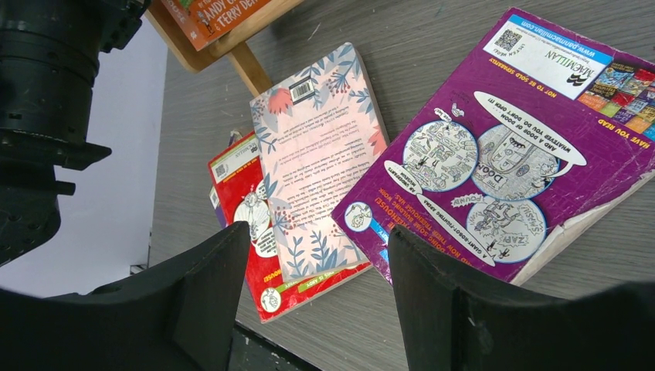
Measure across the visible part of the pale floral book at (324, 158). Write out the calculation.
True span ≈ 19.8 cm
Endpoints: (308, 66), (345, 267)
Span in pixels = √((345 − 308)² + (267 − 66)²) = 204 px
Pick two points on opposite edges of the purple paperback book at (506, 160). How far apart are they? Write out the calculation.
True span ≈ 12.4 cm
Endpoints: (433, 96), (584, 228)
Span in pixels = √((584 − 433)² + (228 − 96)²) = 201 px
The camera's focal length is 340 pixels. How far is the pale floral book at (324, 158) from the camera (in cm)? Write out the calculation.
Depth = focal length × true span ÷ span in pixels = 340 × 19.8 ÷ 204 = 33.0 cm
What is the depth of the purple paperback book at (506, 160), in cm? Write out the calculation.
Depth = focal length × true span ÷ span in pixels = 340 × 12.4 ÷ 201 = 21.0 cm
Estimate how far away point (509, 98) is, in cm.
21.5
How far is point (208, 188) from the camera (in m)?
0.531
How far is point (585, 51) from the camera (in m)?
0.194
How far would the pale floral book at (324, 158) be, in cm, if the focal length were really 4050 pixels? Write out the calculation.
Depth = focal length × true span ÷ span in pixels = 4050 × 19.8 ÷ 204 = 393.1 cm
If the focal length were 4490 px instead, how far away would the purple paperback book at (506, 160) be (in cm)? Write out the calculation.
Depth = focal length × true span ÷ span in pixels = 4490 × 12.4 ÷ 201 = 277.0 cm
